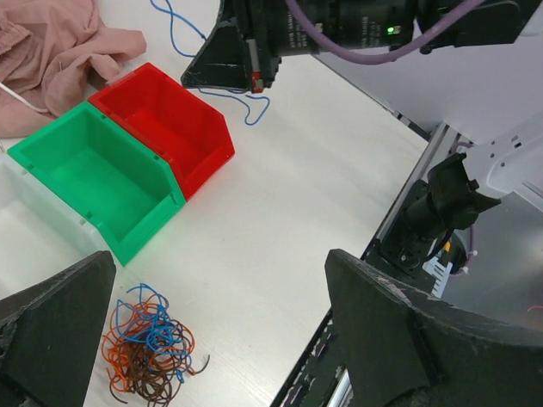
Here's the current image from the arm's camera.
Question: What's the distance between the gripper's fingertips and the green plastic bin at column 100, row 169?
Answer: roughly 16.3 in

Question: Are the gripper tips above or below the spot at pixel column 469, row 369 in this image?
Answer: above

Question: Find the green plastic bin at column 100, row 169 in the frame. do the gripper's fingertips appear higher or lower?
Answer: lower

